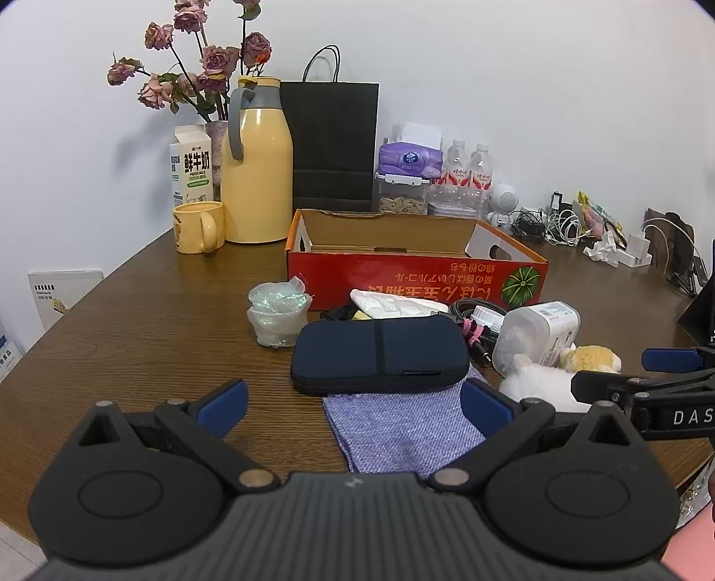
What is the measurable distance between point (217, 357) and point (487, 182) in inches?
29.77

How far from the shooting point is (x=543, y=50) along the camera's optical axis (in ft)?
2.111

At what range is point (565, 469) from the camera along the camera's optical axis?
5.4cm

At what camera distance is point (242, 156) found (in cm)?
51.0

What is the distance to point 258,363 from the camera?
0.954 feet

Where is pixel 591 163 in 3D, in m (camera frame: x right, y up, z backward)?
(0.753, 0.433, -0.802)

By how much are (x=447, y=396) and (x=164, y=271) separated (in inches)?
17.74

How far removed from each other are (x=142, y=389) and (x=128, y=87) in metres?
0.874

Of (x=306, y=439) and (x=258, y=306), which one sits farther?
(x=258, y=306)

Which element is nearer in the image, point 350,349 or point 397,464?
point 397,464

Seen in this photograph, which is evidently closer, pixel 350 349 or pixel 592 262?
pixel 350 349

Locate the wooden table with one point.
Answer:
[134,322]

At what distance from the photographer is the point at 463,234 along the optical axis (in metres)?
0.593

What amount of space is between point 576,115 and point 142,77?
1.252 m

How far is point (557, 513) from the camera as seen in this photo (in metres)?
0.042

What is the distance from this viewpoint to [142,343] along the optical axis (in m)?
0.296

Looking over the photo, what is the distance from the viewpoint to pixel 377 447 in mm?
205

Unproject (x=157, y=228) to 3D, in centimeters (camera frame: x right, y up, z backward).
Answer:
(-55.3, 19.8, -80.6)
